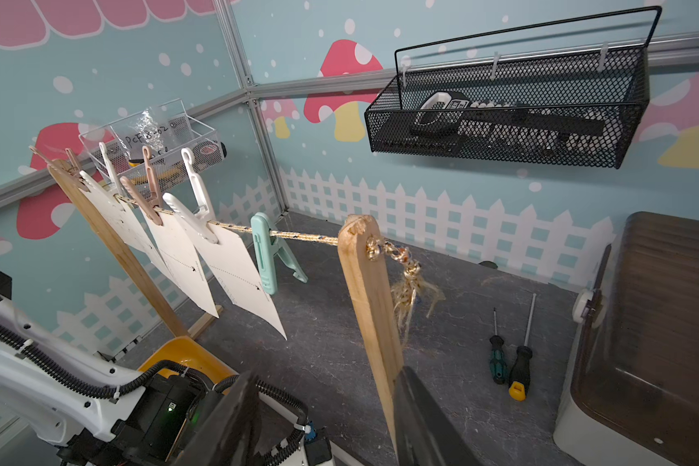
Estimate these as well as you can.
Question: Looking at this photo, what's the depth of the teal clothespin at (269, 247) in centimetres? A rough figure will do. Tell me briefly.
Answer: The distance between the lens and the teal clothespin at (269, 247) is 20 cm.

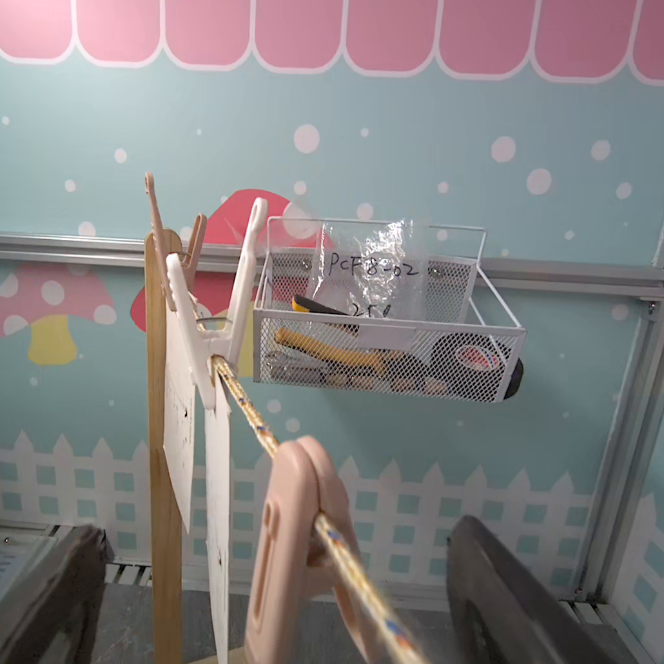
Question: Looking at this photo, what's the depth of the white clothespin at (208, 344) in centimetres? A rough figure will do. Tell me briefly.
Answer: The distance between the lens and the white clothespin at (208, 344) is 17 cm.

